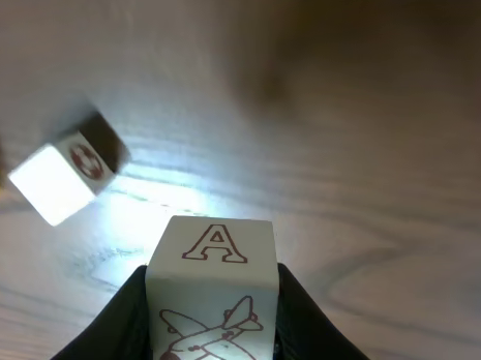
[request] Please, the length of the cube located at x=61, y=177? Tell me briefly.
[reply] close to 0.052 metres
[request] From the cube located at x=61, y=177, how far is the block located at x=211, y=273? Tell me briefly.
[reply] Around 0.103 metres.
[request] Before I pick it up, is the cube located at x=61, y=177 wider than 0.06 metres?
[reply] No.
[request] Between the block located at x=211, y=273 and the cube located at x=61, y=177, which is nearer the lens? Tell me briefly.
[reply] The block is closer.
